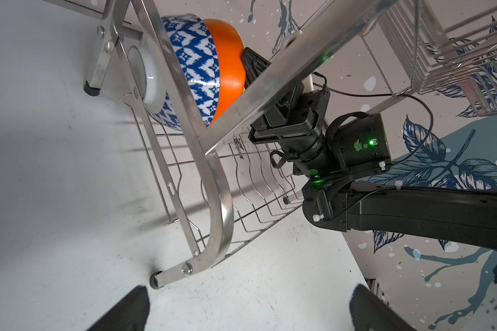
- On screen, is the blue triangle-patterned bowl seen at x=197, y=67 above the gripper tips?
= Yep
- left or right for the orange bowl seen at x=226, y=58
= left
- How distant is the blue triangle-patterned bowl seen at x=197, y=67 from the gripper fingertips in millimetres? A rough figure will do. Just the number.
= 176
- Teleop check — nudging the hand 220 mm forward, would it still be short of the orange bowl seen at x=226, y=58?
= Nope
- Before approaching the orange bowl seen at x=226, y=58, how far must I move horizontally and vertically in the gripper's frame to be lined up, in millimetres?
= left 19 / up 91
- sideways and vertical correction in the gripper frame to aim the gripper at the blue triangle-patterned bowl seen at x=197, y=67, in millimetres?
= left 43 / up 84
